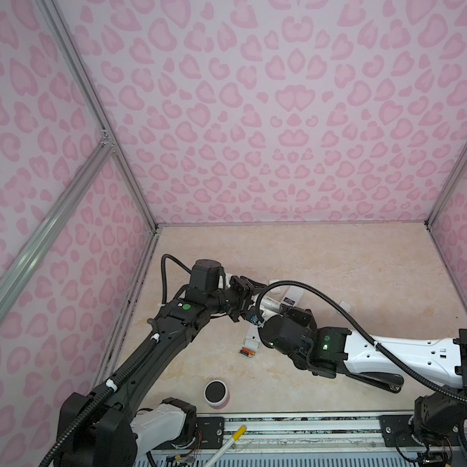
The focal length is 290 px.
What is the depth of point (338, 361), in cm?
51.1
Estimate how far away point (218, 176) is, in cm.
108.9
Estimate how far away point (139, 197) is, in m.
1.119
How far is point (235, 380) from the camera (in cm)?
83.5
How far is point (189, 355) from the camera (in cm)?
88.1
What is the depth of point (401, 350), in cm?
48.0
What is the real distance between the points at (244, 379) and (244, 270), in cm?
37.9
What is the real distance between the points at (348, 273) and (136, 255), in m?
0.826
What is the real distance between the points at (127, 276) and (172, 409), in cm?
60.8
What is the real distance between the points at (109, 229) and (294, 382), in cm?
77.2
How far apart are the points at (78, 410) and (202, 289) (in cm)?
28.2
